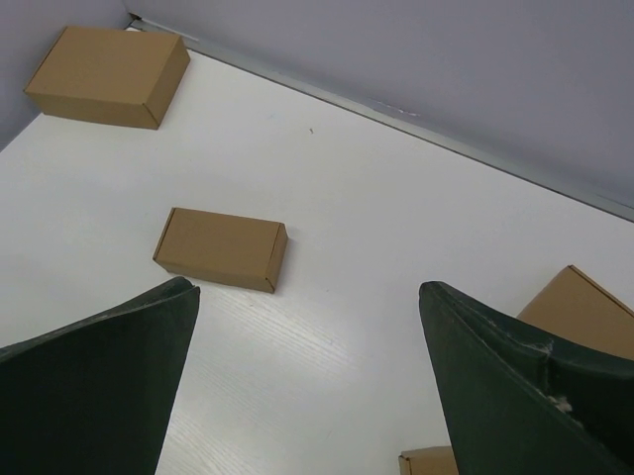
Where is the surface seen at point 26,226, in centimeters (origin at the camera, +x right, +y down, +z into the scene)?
(-50.9, -1.5, 67.9)

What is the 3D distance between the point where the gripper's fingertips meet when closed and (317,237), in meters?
0.476

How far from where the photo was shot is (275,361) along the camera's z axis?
55.1cm

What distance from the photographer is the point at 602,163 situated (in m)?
0.592

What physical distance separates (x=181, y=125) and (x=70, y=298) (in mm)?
364

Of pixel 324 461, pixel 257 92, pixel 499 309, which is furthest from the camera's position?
pixel 257 92

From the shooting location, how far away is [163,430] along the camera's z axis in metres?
0.117

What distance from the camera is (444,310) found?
0.394 ft

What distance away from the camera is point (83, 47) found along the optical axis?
77.3cm

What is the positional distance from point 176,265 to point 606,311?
60.0 centimetres

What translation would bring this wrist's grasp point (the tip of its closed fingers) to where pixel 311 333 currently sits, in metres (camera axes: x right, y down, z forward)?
(-0.002, 0.125, 0.413)

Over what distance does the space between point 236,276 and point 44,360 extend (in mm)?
503

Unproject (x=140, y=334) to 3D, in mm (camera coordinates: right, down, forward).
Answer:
(-45, 26, 99)

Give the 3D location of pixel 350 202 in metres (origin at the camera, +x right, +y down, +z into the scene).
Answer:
(0.059, -0.054, 0.647)

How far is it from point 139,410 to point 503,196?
64.8cm

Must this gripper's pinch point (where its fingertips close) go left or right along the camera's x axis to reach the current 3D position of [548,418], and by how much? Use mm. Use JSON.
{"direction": "right", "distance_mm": 43}

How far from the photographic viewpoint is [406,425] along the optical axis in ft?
1.656

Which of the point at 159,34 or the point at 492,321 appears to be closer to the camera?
the point at 492,321

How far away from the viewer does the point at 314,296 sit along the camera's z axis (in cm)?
58.6

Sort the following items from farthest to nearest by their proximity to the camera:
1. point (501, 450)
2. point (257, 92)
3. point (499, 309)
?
point (257, 92), point (499, 309), point (501, 450)

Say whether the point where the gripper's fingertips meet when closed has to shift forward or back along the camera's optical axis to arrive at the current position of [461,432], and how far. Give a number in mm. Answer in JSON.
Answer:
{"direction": "back", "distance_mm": 42}

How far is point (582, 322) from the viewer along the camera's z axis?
20.07 inches

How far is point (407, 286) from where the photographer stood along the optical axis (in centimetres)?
58.0

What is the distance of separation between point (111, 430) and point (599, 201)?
74.3cm

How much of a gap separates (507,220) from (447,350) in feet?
1.853

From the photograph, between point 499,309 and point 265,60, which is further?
point 265,60

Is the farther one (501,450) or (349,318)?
(349,318)
